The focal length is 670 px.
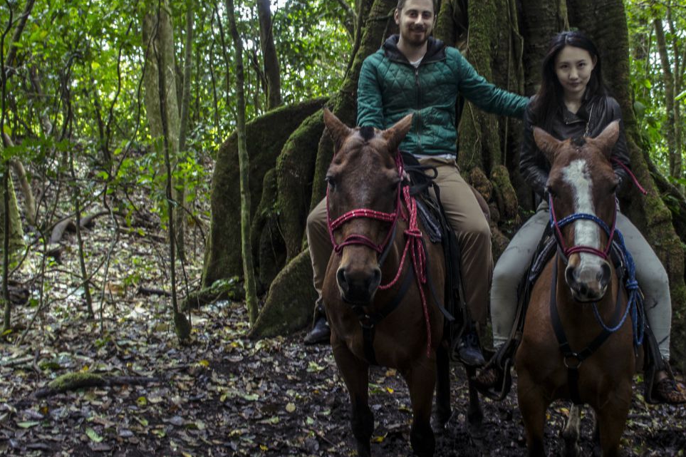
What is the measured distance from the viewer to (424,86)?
16.1ft

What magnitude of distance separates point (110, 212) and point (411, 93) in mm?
3781

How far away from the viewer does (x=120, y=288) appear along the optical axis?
30.2ft

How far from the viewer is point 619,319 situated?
11.7ft

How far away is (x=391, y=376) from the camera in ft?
20.0

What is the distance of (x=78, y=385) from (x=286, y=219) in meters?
2.75

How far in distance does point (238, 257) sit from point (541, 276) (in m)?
5.37

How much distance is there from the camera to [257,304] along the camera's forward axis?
24.5 ft

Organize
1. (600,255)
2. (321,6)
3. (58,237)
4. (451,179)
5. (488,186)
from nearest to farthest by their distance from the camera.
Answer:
(600,255), (451,179), (488,186), (58,237), (321,6)

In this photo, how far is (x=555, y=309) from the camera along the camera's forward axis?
3563 millimetres

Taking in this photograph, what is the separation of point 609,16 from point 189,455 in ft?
20.5

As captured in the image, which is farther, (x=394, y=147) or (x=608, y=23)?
(x=608, y=23)

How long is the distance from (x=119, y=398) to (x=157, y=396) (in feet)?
0.92

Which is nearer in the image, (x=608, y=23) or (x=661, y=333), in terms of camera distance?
(x=661, y=333)

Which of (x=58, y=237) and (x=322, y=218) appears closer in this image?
(x=322, y=218)

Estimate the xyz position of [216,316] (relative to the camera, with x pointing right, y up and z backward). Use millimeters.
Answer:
(-1416, -1012, -7872)

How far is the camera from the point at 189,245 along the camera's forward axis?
1353 centimetres

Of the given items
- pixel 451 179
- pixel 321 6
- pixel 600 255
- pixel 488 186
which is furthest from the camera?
pixel 321 6

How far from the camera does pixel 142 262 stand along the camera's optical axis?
34.3ft

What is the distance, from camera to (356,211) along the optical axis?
346 cm

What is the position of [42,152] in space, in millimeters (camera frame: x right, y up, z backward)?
(-2658, 676, -6453)

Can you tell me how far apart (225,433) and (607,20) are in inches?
234

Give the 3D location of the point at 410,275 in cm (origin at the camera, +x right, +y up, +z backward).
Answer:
(41, -28, -396)
